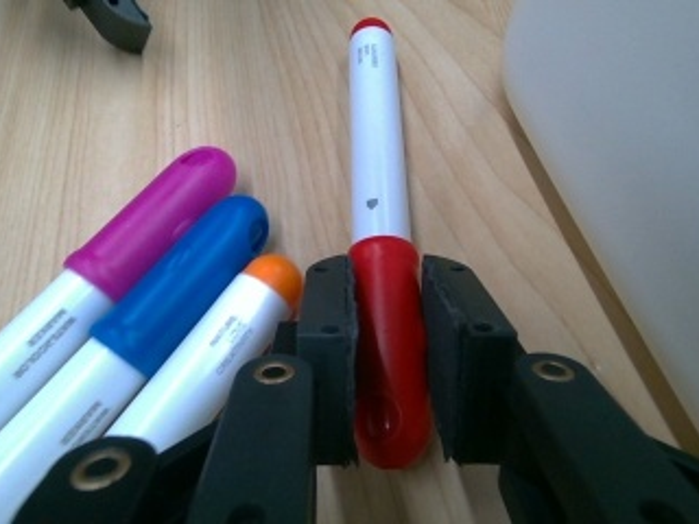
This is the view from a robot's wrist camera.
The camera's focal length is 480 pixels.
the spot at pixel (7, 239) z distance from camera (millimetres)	124
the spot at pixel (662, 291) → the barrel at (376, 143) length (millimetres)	69
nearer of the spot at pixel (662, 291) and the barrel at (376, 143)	spot at pixel (662, 291)
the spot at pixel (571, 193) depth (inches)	4.7
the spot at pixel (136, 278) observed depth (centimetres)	10.4
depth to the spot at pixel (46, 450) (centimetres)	8.5
